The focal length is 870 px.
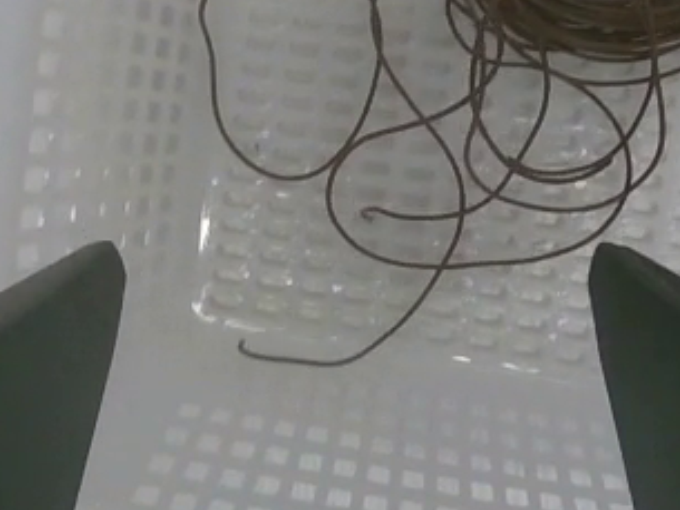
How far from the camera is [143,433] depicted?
26.4 cm

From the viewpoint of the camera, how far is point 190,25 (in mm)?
293

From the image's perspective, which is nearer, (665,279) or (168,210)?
(665,279)

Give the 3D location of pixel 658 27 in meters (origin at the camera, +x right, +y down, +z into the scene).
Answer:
(0.107, -0.076, 0.284)

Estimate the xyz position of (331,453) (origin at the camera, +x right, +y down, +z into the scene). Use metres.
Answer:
(-0.003, 0.060, 0.272)

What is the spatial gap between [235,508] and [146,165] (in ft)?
0.365

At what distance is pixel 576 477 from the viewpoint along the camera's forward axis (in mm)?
276

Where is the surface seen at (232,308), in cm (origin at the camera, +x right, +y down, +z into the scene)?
(-3.9, 1.9, 32.2)

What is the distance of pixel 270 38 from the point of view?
305mm

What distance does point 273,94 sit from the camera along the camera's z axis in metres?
0.308

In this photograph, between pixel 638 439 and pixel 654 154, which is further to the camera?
pixel 654 154

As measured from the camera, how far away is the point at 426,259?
31.2cm

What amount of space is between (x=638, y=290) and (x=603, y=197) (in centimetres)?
18.5

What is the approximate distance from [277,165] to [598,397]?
0.141m

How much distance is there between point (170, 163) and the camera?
297 millimetres

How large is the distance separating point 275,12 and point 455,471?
0.166m

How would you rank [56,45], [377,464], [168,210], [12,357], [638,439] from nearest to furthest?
[12,357] → [638,439] → [56,45] → [377,464] → [168,210]

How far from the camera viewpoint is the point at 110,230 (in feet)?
0.886

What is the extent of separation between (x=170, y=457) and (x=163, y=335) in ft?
0.200

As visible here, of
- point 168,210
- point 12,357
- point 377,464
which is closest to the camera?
point 12,357

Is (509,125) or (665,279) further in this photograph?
(509,125)

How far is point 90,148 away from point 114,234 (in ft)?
0.105

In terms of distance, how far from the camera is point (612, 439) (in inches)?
11.77
